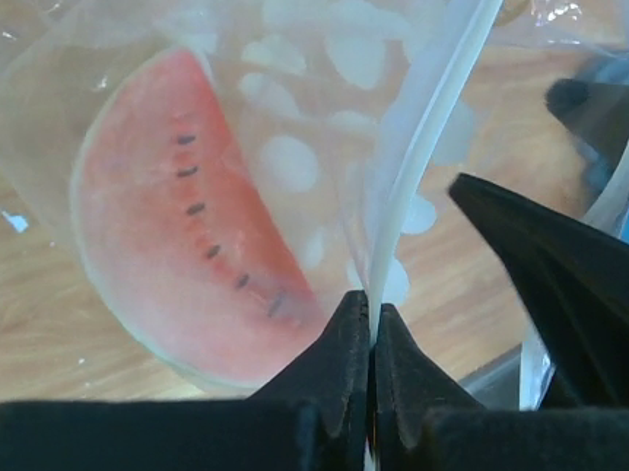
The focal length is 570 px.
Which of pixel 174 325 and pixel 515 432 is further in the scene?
pixel 174 325

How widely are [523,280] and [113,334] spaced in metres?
0.265

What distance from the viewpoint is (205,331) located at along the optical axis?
1.219 feet

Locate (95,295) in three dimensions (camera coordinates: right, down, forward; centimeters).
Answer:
(-12.7, 3.5, 34.7)

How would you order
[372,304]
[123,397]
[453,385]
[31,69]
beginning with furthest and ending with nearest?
[123,397]
[31,69]
[372,304]
[453,385]

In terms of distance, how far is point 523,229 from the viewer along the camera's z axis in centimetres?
14.6

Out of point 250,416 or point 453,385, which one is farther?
point 453,385

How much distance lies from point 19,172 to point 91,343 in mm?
104

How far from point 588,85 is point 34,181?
0.939 feet

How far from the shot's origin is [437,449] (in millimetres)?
33

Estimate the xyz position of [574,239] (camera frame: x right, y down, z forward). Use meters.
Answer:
(0.063, 0.001, 0.133)

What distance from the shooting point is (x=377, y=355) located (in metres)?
0.106

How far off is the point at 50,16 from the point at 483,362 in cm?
42.1

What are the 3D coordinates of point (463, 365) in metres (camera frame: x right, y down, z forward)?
(0.132, 0.115, 0.495)

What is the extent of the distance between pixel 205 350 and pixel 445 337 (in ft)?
0.706

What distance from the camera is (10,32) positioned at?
32.0cm

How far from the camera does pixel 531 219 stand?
0.144 meters

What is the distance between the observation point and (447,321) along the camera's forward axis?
482 millimetres

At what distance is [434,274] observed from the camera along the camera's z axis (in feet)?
1.549

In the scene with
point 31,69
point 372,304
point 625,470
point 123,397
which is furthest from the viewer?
point 123,397

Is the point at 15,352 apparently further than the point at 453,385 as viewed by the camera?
Yes

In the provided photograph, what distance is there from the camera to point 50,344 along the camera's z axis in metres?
0.336

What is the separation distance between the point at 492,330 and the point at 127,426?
1.680 feet
